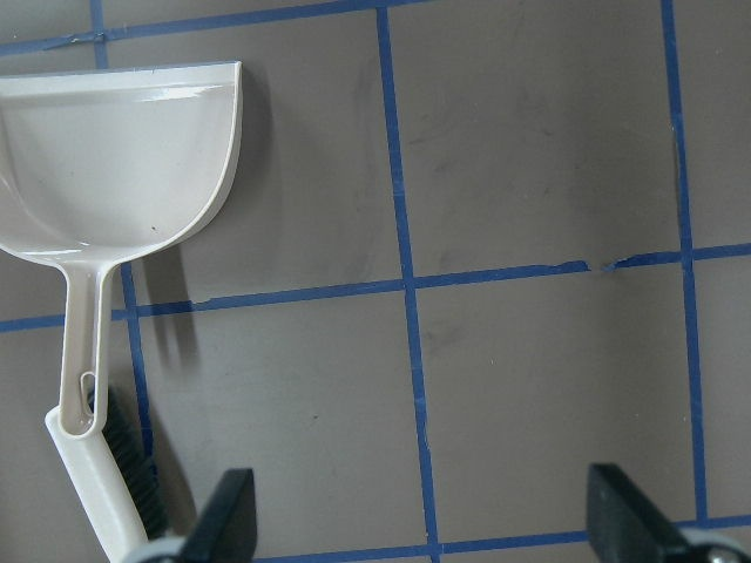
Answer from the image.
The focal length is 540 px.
gripper move toward the white dustpan at column 119, row 161	left 23.4 centimetres, up 13.2 centimetres and forward 31.7 centimetres
Euclidean distance to the white brush handle at column 95, row 474 from fingertips	37.3 centimetres
